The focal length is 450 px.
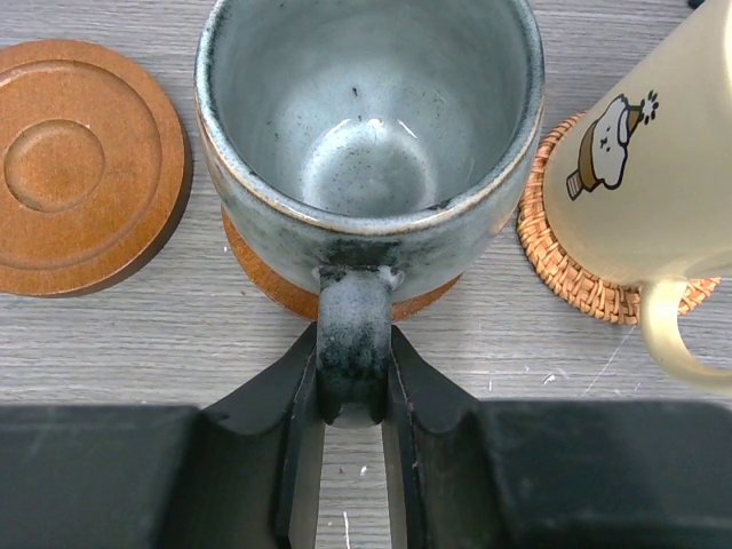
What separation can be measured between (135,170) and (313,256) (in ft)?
0.393

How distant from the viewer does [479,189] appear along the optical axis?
0.097 metres

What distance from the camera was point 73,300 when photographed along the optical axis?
18.4cm

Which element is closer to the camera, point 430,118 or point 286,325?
point 430,118

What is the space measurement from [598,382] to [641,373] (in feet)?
0.064

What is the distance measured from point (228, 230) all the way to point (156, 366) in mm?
63

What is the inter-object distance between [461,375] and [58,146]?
7.69 inches

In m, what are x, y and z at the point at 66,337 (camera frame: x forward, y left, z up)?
(0.182, 0.120, -0.024)

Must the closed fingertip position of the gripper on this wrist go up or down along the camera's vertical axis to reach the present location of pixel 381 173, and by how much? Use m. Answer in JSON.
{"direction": "up", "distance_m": 0.055}

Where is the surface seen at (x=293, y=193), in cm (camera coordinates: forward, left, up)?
(15.4, 2.3, 2.9)

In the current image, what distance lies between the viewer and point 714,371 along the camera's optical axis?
13.8 cm

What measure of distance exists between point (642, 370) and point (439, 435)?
19.0 cm

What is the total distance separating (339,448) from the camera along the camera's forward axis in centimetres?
18.1

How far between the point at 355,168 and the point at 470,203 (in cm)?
6.8

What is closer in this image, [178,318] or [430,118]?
[430,118]

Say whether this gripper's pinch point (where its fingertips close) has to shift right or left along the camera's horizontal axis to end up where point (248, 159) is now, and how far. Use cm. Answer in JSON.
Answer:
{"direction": "left", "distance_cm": 3.1}

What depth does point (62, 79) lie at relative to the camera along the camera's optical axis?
18.8 centimetres

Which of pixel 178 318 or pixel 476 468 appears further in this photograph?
pixel 178 318

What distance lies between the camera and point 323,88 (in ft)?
0.480

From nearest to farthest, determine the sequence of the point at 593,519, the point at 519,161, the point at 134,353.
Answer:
the point at 593,519
the point at 519,161
the point at 134,353

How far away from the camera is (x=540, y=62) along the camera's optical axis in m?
0.105

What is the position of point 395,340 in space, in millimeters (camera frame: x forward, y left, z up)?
(122, -10, -16)

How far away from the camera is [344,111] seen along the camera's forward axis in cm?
15.2

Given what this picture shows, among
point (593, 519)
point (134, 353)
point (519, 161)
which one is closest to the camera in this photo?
point (593, 519)

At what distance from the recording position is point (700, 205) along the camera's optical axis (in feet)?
0.389

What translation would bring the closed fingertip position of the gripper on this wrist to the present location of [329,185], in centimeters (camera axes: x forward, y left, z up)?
(0.7, 0.8, 5.0)

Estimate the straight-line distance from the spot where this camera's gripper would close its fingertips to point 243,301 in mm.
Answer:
61
